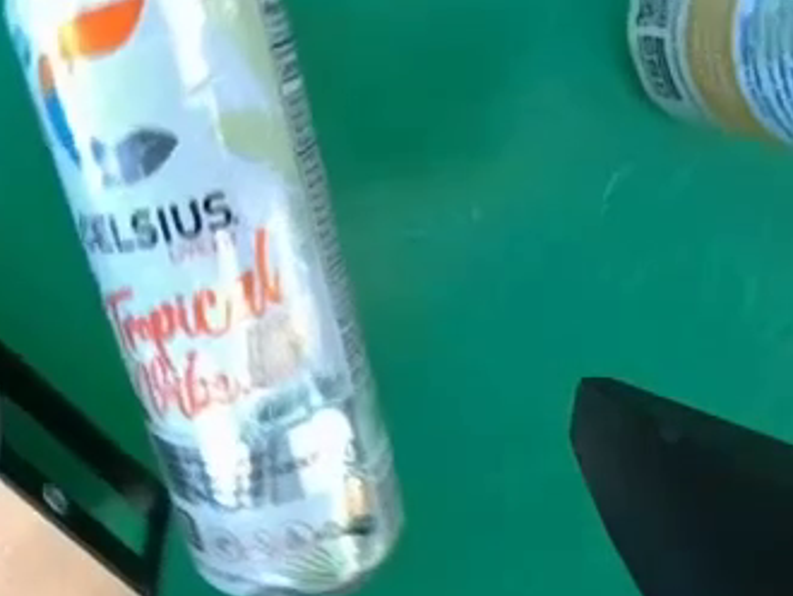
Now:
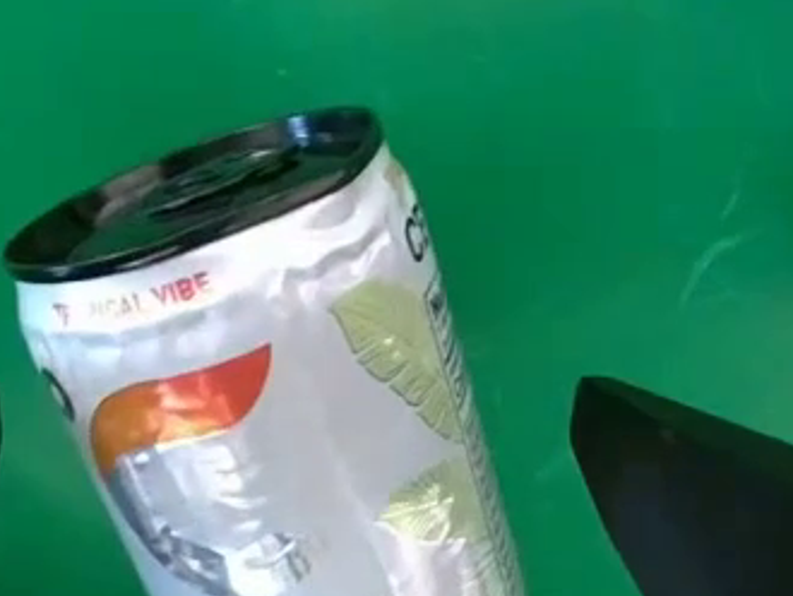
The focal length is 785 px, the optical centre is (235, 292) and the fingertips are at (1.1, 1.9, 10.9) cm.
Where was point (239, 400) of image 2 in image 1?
[124, 28]
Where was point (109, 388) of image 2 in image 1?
[48, 24]
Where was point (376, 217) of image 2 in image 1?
out of view
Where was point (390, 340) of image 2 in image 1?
[227, 7]
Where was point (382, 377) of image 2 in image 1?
[221, 30]
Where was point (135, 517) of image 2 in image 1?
[61, 130]
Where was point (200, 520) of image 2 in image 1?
[98, 121]
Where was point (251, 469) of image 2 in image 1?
[129, 83]
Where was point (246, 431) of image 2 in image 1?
[127, 53]
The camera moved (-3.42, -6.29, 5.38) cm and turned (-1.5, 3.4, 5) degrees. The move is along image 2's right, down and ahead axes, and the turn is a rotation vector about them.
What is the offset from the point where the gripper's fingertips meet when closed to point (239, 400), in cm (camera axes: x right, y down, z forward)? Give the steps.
Same point in image 1: (124, 28)
Lens distortion: small
Without the rotation = (124, 28) rotated by (1.5, -3.4, -5) degrees = (51, 15)
Disparity in y = 15 - 400 = -385 px
Pixels from centre = 15 - 292 = -277 px
Depth = (focal length · move down - pixels from centre · move ahead) / disparity = (785 · (-6.29) - (-277) · 5.38) / (-385) = (-4937.65 - (-1490.26)) / (-385) = -3447.39 / (-385) = 9.0 cm
Right of the camera = (x - centre x) · depth / focal length = (239 - 235) · 9.0 / 785 = 0.0 cm
Down from the camera = (y - centre y) · depth / focal length = (400 - 292) · 9.0 / 785 = 1.2 cm
From the fingertips = (right, down, depth) - fingertips = (0.0, 1.2, 9.0) - (1.1, 1.9, 10.9) = (-1.1, -0.7, -1.9) cm
Between the fingers? maybe
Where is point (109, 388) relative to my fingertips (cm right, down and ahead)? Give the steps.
Same point in image 1: (48, 24)
Lens distortion: small
Without the rotation = (48, 24) rotated by (1.5, -3.4, -5) degrees = (-28, 16)
Disparity in y = 16 - 388 = -372 px
Pixels from centre = 16 - 292 = -276 px
Depth = (focal length · move down - pixels from centre · move ahead) / disparity = (785 · (-6.29) - (-276) · 5.38) / (-372) = (-4937.65 - (-1484.88)) / (-372) = -3452.77 / (-372) = 9.3 cm
Right of the camera = (x - centre x) · depth / focal length = (109 - 235) · 9.3 / 785 = -1.5 cm
Down from the camera = (y - centre y) · depth / focal length = (388 - 292) · 9.3 / 785 = 1.1 cm
From the fingertips = (right, down, depth) - fingertips = (-1.5, 1.1, 9.3) - (1.1, 1.9, 10.9) = (-2.6, -0.8, -1.6) cm
Between the fingers? maybe
